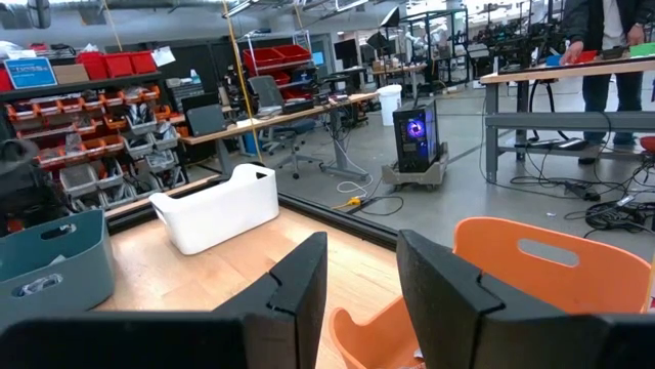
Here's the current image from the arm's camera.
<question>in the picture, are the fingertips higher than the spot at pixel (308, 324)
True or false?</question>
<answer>True.</answer>
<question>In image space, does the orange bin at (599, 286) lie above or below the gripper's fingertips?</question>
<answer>Below.</answer>
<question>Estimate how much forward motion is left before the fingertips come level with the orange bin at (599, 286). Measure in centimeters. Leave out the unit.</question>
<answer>11.4</answer>
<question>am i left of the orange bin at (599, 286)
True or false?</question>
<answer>True.</answer>
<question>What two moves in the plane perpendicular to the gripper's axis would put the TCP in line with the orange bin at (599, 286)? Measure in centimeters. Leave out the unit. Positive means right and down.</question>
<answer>19.7, 10.4</answer>
